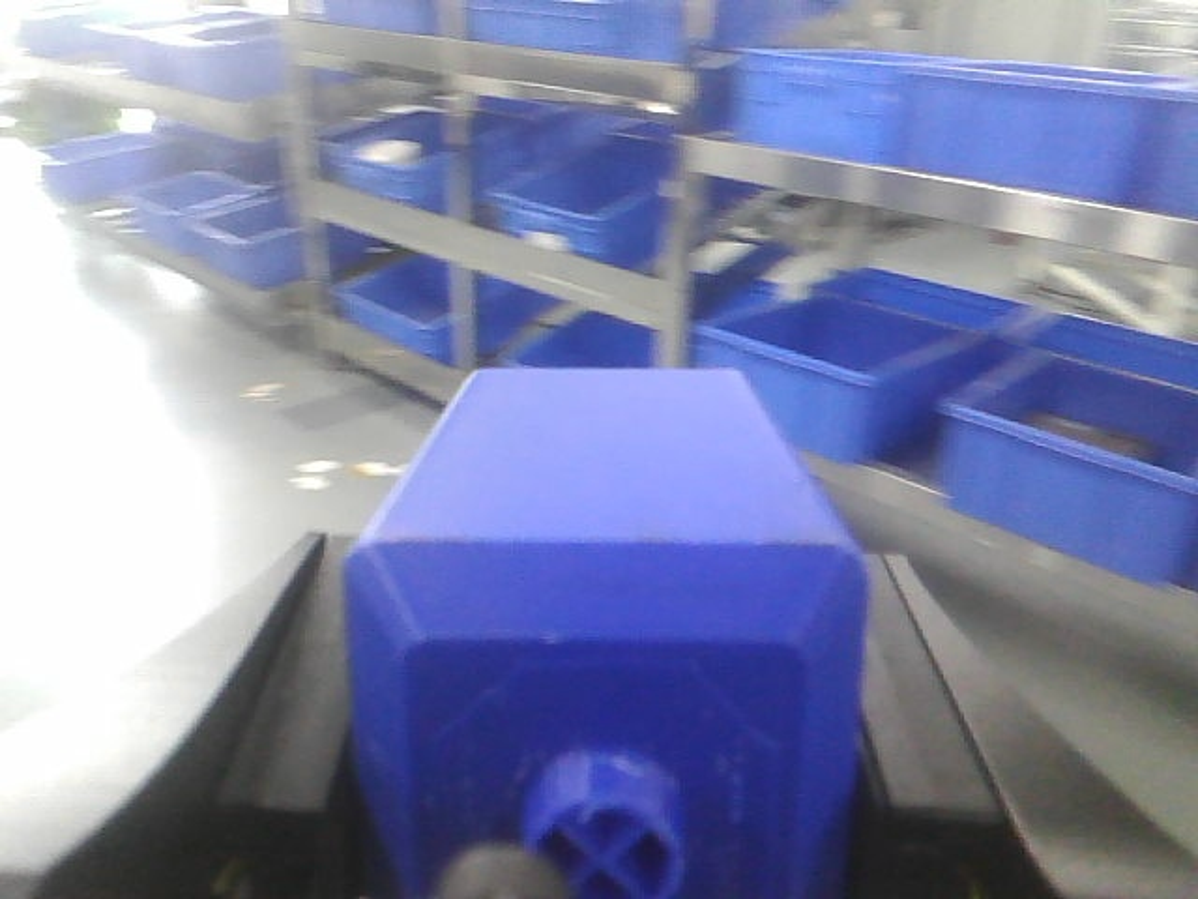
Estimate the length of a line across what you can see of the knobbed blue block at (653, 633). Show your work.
Real size: about 4.3 cm
Edges: (349, 633), (863, 633)
Apparent size = 863 - 349 = 514 px
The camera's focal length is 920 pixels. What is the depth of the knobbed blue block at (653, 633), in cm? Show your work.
Depth = focal length * real size / apparent size = 920 * 4.3 / 514 = 7.7 cm
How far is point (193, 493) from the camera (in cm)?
208.6
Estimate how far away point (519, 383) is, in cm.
12.0
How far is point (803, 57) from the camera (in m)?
1.49
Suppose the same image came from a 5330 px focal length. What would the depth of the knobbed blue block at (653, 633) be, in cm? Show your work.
Depth = focal length * real size / apparent size = 5330 * 4.3 / 514 = 44.6 cm
